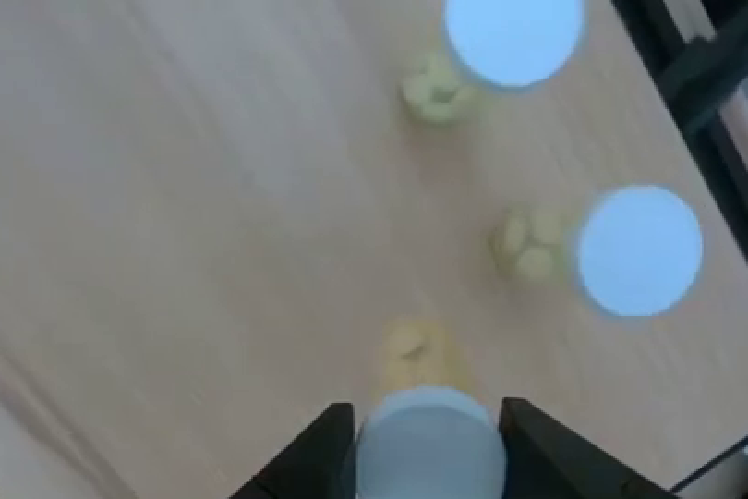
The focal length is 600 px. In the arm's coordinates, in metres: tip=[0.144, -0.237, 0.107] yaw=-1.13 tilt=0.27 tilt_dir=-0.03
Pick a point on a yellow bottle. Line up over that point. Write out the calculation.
Yellow bottle: at (431, 462)
Going straight down, the gripper lands at: (415, 429)
Gap right in the picture ≈ 0.000 m
Gap up in the picture ≈ -0.001 m
Picture right, in the arm's axes = (cos(yaw), sin(yaw)) = (cos(-1.13), sin(-1.13)) = (0.427, -0.904)
Picture up, in the arm's axes = (-sin(yaw), cos(yaw)) = (0.904, 0.427)
Move = gap right × picture right + gap up × picture up = 0.000 × (0.427, -0.904) + (-0.001) × (0.904, 0.427) = (-0.001, 0.000) m
Goal = tip + move = (0.144, -0.237) + (-0.001, 0.000) = (0.143, -0.237) m
Length of the move = √((-0.001)² + 0.000²) = 0.001 m
Already lined up (within 0.02 m)? 0.001 < 0.02, so yes
